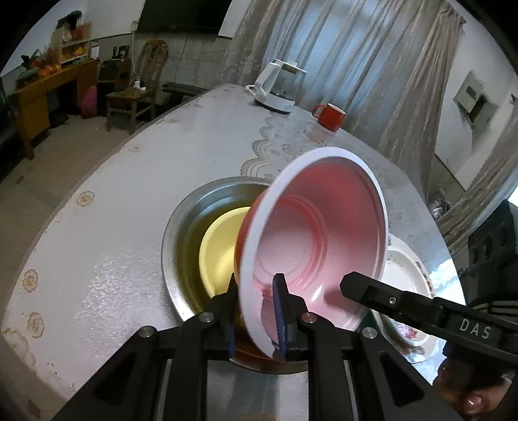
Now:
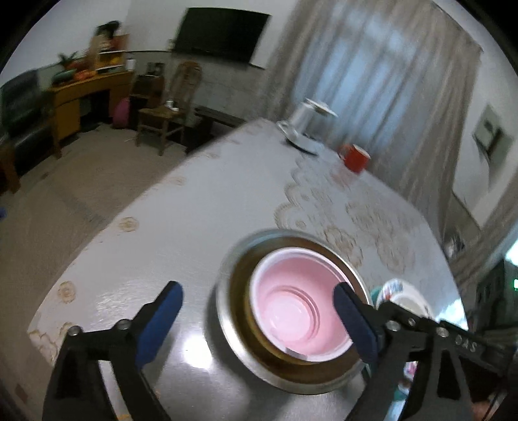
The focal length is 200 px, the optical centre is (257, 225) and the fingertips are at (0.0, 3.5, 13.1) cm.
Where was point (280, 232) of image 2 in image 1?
[241, 180]
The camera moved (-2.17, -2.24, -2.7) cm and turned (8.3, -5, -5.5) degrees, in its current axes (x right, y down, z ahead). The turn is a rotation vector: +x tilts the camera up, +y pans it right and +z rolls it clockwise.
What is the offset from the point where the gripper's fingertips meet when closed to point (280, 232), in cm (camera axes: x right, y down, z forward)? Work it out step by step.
In image 1: (241, 180)
Lens distortion: small
Corrected for the turn = (241, 180) rotated by (-8.3, 5, 5.5) degrees = (262, 209)
Shift in y = 209 - 232 = -23 px
Pixels from centre = 209 - 225 = -16 px
Depth = (focal length · move down - pixels from centre · move ahead) / shift = (200 · (-2.24) - (-16) · (-2.7)) / (-23) = (-448 - 43.2) / (-23) = -491.2 / (-23) = 21.4 cm
Right of the camera ≈ 2.4 cm
Down from the camera ≈ 0.6 cm
Offset = (right, down, depth) - fingertips = (2.4, 0.6, 21.4) - (0.0, 3.5, 13.1) = (2.4, -2.9, 8.3) cm
Between the fingers? no
